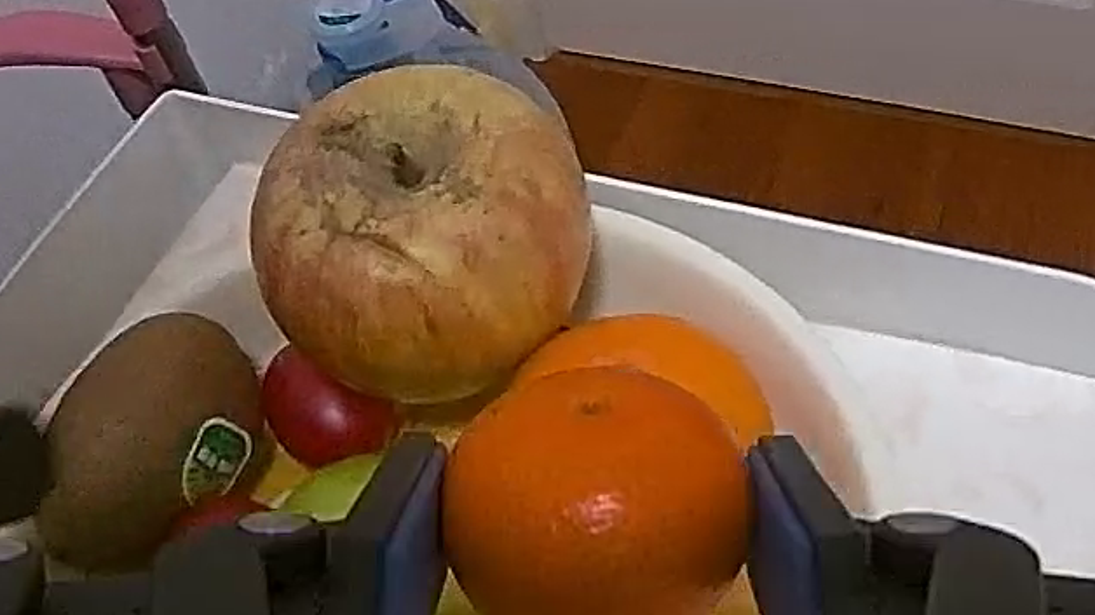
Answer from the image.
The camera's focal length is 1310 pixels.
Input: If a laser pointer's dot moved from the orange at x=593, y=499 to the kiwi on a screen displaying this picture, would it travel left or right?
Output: left
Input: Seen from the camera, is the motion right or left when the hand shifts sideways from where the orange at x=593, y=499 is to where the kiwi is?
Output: left
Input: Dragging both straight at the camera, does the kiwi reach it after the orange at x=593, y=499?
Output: yes
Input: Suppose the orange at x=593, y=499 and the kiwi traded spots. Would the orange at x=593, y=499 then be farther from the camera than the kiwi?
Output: yes
